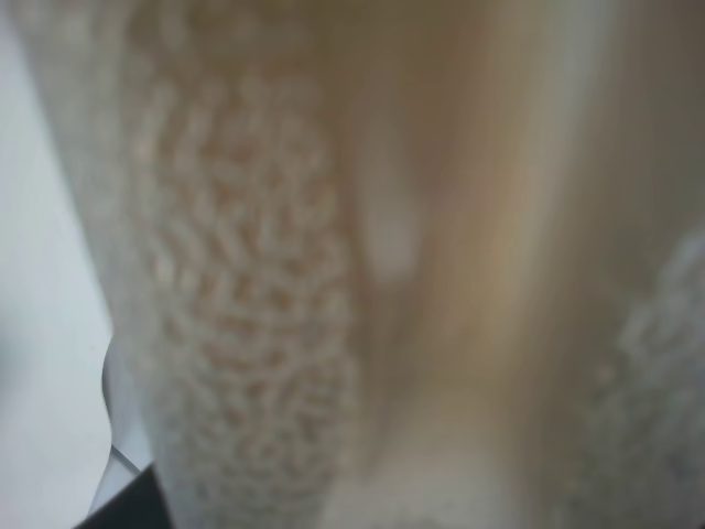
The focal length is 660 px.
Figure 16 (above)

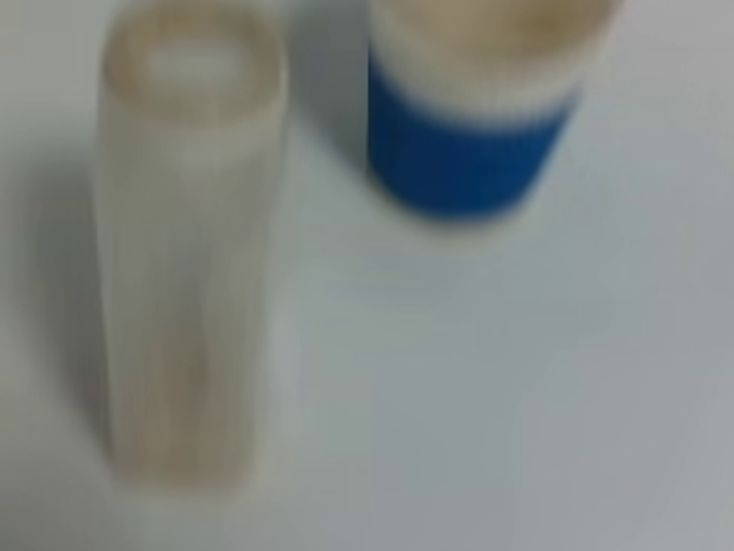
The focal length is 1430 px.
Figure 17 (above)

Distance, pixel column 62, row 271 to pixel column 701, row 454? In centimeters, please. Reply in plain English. It's about 21.5 centimetres.
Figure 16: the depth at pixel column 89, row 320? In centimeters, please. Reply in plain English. That's 24.6 centimetres.
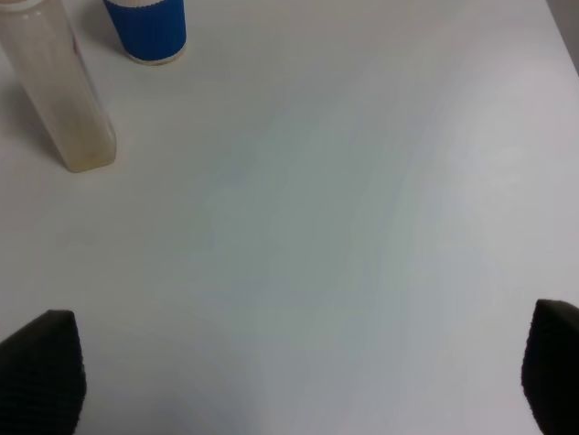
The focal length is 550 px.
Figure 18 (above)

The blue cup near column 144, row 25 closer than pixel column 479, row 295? No
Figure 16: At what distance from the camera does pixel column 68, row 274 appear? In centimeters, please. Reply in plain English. Depth: 22.9 centimetres.
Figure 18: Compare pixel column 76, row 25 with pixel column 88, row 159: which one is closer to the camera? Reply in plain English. Pixel column 88, row 159 is nearer the lens.
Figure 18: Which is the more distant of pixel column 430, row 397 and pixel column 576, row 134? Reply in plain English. Probably pixel column 576, row 134.
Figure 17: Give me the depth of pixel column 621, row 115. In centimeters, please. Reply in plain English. Roughly 56.7 centimetres.
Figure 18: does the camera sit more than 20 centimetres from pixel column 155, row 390 Yes
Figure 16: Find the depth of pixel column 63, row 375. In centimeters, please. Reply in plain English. Its depth is about 24.8 centimetres.
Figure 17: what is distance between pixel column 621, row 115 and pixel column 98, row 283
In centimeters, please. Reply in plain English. About 22.1 centimetres.
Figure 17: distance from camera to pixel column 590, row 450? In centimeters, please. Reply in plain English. Looks like 45.6 centimetres.
